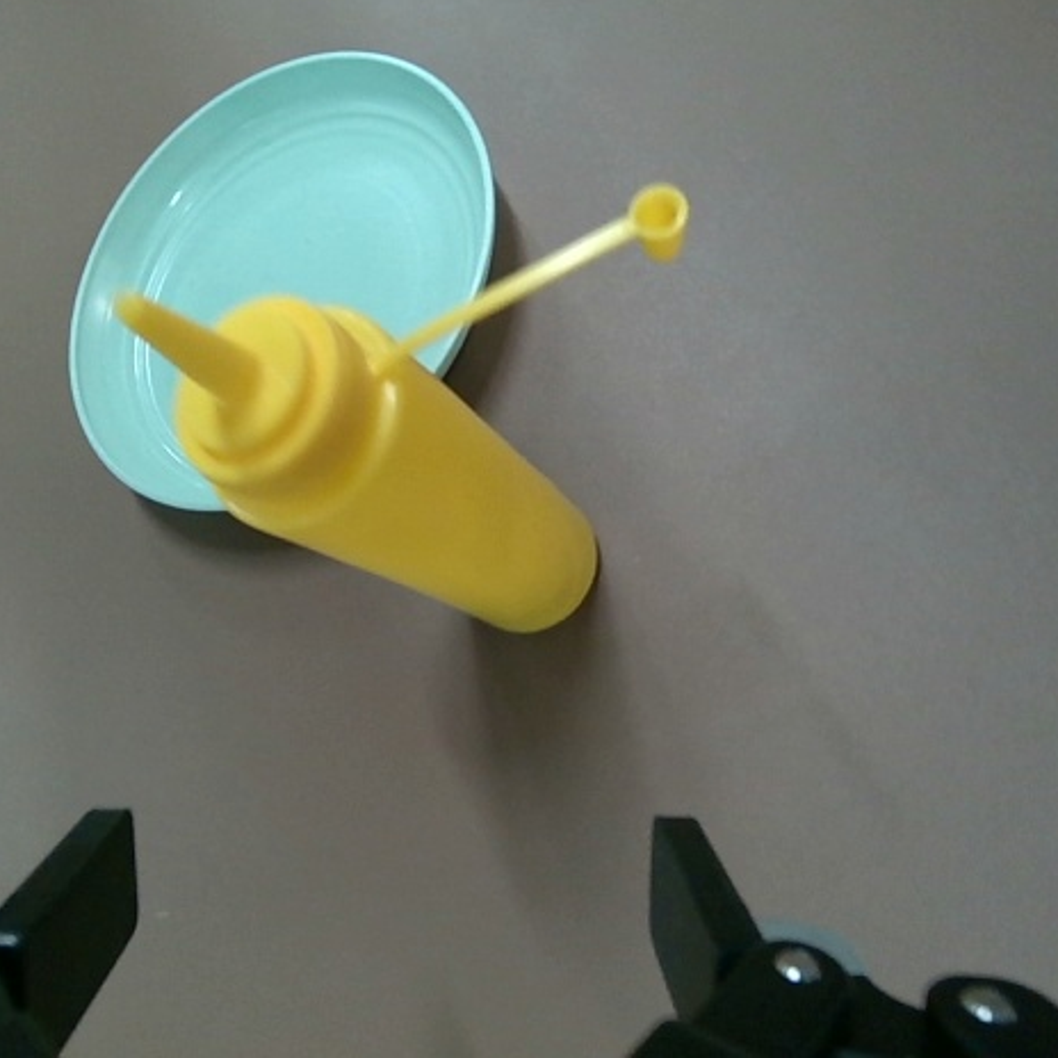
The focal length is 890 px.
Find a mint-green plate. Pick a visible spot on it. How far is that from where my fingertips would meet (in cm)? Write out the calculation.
Where the fingertips would meet: pixel (401, 835), depth ≈ 16.4 cm
Mint-green plate: pixel (329, 181), depth ≈ 37.3 cm
Forward = object depth - fingertip depth = 37.3 - 16.4 = 20.9 cm
Right of the fingertips ≈ -4.4 cm
Down from the fingertips ≈ -20.1 cm
Distance = √(forward² + right² + down²) = √(20.9² + (-4.4)² + (-20.1)²) = 29.3 cm
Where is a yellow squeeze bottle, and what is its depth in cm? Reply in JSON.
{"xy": [324, 436], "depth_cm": 15.8}
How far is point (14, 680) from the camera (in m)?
0.378
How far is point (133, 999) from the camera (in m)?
0.310
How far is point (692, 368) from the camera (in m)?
0.289
